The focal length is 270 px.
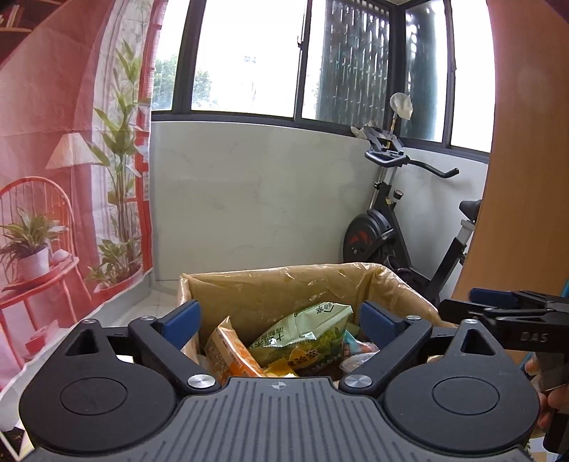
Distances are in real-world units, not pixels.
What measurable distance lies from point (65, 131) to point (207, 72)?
41.10 inches

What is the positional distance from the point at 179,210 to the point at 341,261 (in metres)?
1.166

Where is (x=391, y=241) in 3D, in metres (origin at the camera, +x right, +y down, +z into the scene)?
(0.585, 0.006, 1.327)

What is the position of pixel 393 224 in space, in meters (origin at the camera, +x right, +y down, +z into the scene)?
(0.595, -0.086, 1.309)

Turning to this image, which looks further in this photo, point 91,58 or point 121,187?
point 121,187

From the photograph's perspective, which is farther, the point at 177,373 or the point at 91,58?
the point at 91,58

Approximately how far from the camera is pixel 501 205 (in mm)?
461

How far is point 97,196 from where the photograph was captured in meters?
0.874

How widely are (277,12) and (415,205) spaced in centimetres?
158.3

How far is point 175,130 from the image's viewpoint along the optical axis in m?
1.331

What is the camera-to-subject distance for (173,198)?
1.453 meters

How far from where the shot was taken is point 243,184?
5.047 feet

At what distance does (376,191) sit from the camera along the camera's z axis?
4.736ft

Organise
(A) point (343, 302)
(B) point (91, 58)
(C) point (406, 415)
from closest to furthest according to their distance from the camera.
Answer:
(C) point (406, 415) < (A) point (343, 302) < (B) point (91, 58)

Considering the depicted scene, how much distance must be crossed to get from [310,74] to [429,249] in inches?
53.38

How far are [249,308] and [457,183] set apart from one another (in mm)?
1279

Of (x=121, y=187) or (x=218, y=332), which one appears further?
(x=121, y=187)

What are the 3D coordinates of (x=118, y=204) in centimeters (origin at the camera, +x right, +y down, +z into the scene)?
(-71.7, -16.1, 101.2)

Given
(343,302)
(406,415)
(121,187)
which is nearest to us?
(406,415)

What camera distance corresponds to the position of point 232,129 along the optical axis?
1.410 m

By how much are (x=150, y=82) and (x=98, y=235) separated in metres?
0.761

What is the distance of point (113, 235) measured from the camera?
3.295 ft

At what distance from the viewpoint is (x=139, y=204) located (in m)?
1.157
